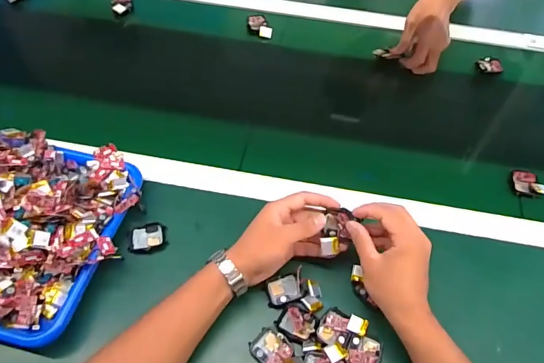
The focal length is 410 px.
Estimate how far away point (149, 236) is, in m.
0.523
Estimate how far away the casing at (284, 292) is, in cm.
49.6
